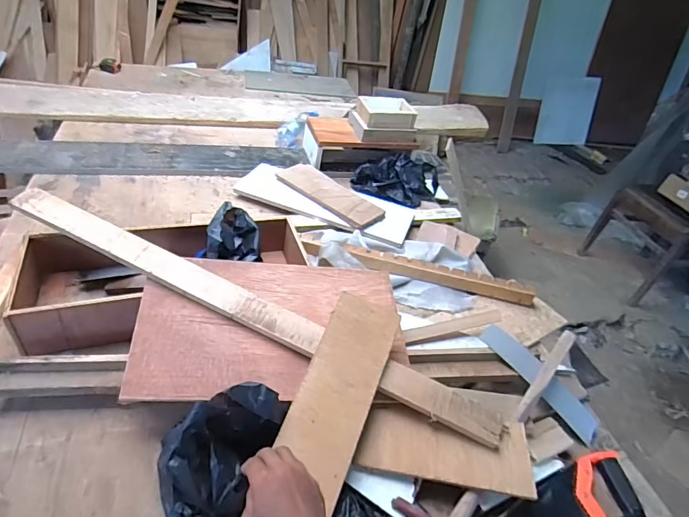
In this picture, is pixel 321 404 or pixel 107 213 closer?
pixel 321 404

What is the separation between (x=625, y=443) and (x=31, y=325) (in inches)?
79.44

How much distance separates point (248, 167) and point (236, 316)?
0.748 m

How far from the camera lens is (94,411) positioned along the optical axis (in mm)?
691

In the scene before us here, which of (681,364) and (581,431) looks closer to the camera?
(581,431)

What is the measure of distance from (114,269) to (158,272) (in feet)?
0.661

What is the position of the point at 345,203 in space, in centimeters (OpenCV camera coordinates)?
(0.1, -15.5, 119.9)

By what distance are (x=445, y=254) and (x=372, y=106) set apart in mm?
587

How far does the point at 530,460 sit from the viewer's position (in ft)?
2.316

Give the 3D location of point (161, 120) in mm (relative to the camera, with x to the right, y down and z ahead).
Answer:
(-670, -504, 1516)

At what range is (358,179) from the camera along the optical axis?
138.6 cm

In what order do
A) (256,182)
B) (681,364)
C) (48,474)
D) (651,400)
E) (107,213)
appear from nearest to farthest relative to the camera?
(48,474), (107,213), (256,182), (651,400), (681,364)

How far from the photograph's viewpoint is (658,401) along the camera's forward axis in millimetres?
1926

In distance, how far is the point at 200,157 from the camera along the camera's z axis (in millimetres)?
1355

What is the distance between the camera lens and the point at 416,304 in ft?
3.386

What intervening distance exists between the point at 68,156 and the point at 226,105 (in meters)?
0.604

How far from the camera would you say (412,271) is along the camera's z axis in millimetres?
1064

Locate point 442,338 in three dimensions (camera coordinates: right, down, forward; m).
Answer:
(0.207, 0.171, 0.937)

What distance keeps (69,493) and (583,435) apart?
870 mm

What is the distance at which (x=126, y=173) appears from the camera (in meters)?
1.224

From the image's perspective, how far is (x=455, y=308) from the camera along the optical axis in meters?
1.021

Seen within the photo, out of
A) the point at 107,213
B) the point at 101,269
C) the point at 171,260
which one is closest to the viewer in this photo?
the point at 171,260

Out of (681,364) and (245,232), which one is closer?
(245,232)
